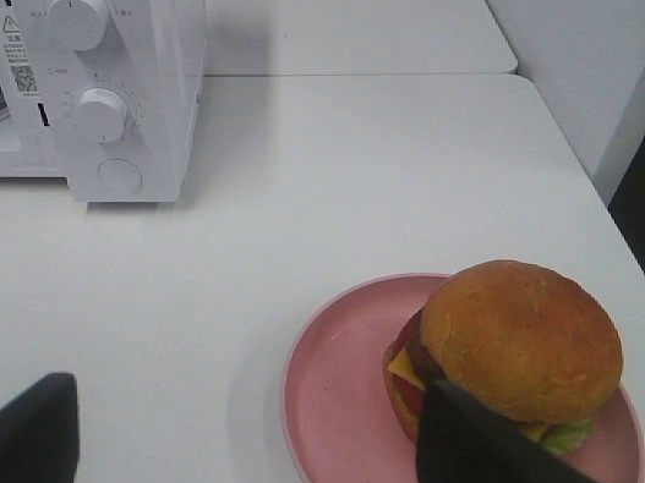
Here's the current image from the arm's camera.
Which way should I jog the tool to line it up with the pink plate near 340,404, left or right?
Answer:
Looks like right.
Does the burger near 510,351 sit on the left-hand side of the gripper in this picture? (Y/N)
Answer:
N
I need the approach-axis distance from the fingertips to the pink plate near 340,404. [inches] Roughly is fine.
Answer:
9 in more.
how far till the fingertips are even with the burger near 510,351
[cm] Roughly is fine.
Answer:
Roughly 17 cm.
